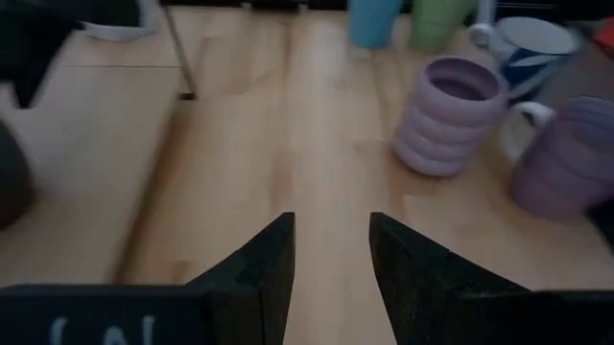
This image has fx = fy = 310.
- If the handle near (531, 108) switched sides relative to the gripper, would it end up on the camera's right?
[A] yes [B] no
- [B]
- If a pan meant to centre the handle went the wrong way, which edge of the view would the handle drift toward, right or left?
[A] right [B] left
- [A]
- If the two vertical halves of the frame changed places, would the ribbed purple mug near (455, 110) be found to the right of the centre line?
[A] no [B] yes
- [A]
